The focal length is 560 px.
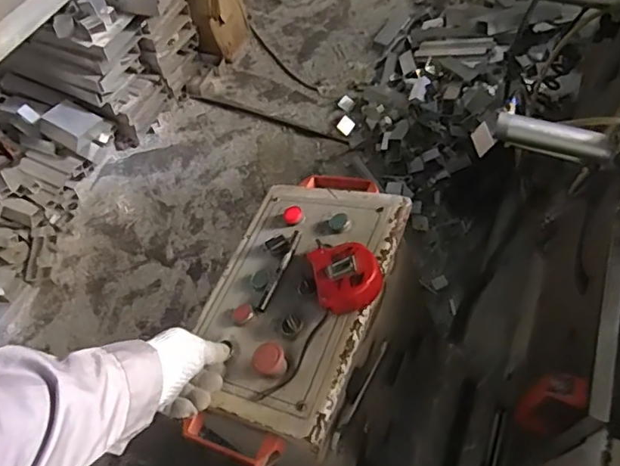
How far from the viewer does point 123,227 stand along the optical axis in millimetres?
1723

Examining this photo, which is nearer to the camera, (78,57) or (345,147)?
(78,57)

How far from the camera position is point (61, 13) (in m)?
1.458

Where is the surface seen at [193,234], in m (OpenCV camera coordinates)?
(-0.362, 0.002, 1.708)

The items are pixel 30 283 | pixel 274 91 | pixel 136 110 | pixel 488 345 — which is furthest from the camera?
pixel 274 91

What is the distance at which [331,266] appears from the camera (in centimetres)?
70.7

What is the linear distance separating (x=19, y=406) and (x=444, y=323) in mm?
1296

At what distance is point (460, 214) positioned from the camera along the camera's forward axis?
1.703 m

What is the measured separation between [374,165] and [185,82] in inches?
29.49

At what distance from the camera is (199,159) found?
185.6 cm

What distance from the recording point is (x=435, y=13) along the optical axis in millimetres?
2165

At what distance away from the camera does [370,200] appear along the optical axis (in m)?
0.809

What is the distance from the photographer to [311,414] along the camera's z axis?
0.641 m

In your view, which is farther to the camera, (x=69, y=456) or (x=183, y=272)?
(x=183, y=272)

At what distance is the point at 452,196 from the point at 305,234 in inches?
40.10

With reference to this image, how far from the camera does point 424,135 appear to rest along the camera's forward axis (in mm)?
1756

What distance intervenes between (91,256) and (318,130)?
0.852 metres

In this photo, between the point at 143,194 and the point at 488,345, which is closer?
the point at 488,345

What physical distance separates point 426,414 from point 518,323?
1.542ft

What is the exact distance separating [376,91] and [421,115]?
22.0cm

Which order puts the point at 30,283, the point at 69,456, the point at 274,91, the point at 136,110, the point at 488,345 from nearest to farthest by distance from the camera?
the point at 69,456, the point at 488,345, the point at 30,283, the point at 136,110, the point at 274,91

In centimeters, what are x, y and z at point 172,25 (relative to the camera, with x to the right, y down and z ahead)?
(-43.3, -65.1, 169.6)

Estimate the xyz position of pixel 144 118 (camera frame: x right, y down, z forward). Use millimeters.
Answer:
(-559, -386, 1831)
